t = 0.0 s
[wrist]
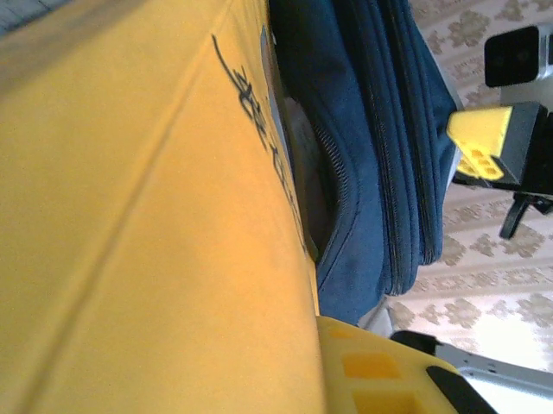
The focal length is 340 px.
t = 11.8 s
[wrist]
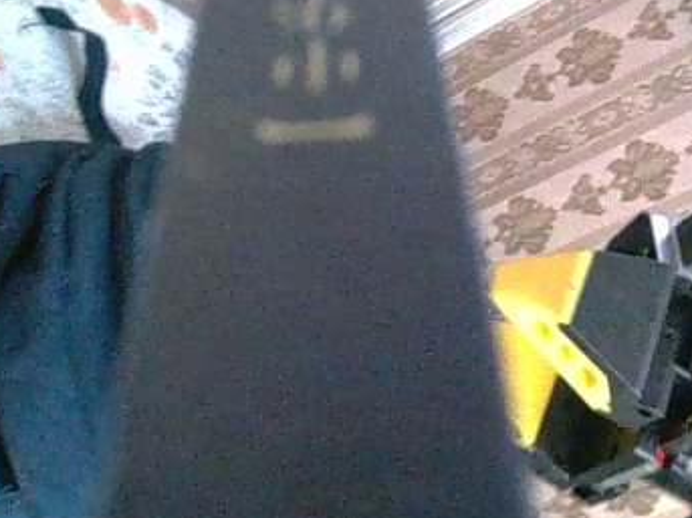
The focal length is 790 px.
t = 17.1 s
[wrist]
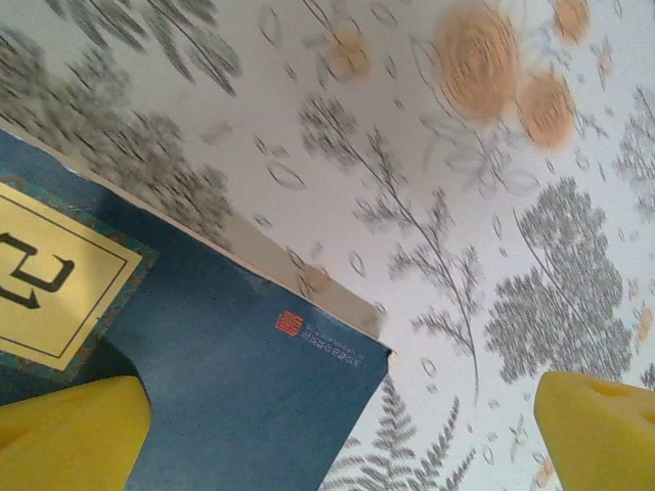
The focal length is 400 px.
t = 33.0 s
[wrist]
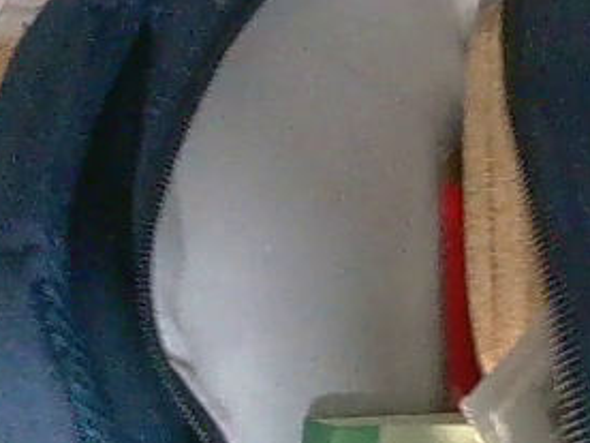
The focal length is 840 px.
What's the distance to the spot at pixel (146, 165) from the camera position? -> 19.0cm
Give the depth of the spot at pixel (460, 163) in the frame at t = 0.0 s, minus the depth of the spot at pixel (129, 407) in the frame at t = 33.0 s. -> 6.4cm
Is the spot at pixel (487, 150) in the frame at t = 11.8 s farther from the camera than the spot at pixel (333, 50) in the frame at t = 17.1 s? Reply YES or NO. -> YES
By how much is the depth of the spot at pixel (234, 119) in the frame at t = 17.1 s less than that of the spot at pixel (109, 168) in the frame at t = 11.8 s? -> 28.2cm
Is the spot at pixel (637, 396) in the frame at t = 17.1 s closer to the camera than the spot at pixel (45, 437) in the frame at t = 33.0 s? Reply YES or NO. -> YES
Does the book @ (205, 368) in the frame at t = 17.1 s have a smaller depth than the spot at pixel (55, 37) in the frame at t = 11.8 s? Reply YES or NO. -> YES
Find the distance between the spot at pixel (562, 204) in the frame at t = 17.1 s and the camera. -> 16.9cm
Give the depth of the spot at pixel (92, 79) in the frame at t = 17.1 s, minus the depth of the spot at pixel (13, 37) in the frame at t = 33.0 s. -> -15.9cm
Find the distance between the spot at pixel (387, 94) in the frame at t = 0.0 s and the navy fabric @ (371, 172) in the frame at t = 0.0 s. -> 4.3cm
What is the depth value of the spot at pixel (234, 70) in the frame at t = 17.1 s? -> 10.1cm
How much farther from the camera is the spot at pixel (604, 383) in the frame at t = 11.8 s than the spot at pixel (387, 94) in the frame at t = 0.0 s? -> 9.7cm
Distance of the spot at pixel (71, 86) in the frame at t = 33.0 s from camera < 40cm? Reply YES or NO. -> YES
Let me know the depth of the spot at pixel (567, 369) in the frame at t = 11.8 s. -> 28.6cm
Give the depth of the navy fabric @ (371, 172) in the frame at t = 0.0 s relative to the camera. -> 18.2cm
